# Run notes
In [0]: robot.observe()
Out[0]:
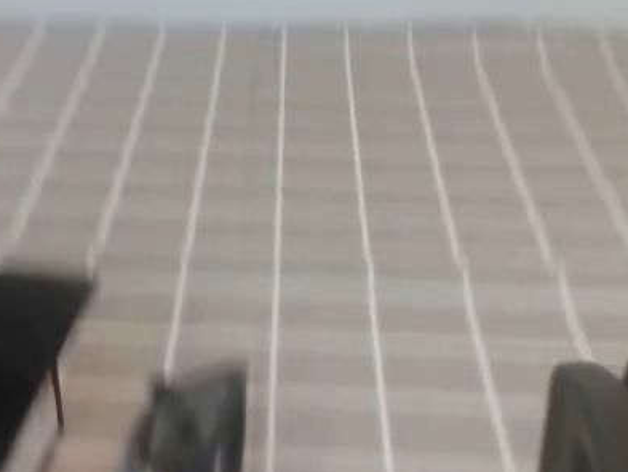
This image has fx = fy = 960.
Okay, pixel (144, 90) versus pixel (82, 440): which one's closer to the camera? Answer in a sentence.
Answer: Pixel (82, 440) is the nearer one.
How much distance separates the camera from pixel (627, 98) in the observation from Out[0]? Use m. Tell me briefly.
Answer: Around 0.69m.
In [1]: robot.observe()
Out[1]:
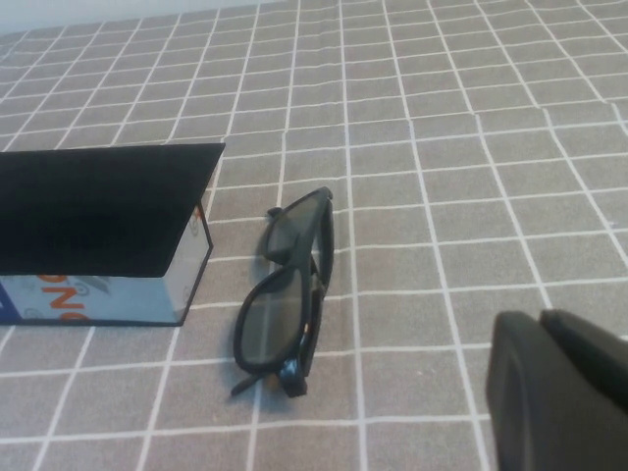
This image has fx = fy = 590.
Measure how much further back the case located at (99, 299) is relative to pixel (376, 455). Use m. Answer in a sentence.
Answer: Depth difference is 0.06m.
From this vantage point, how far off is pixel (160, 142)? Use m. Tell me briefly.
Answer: 0.49m, roughly.
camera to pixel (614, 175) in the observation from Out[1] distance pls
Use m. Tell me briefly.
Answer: Approximately 0.39m.
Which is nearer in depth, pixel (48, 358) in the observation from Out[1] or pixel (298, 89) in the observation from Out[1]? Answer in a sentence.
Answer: Pixel (48, 358) in the observation from Out[1] is nearer the lens.
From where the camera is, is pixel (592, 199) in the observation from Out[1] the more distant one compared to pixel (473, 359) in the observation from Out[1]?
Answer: Yes
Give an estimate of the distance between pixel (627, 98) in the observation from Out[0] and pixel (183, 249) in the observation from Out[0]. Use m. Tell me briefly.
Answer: About 0.35m apart.
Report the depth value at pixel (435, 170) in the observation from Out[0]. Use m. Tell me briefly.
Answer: 0.59m.
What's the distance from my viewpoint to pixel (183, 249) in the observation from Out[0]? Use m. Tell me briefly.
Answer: Around 0.51m.
